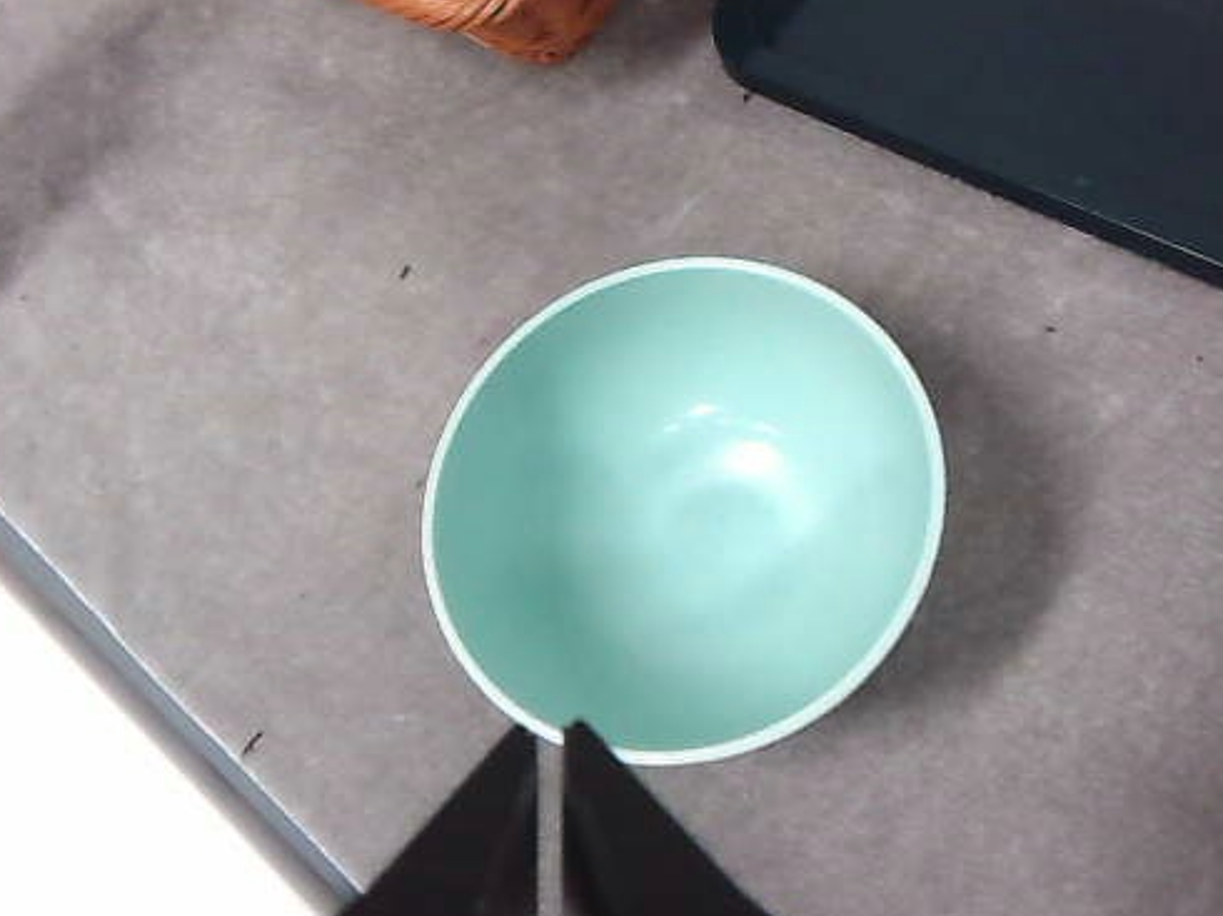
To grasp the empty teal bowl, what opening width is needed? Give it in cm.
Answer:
Maybe 11.7 centimetres.
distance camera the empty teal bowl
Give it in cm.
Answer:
30.3 centimetres from the camera.
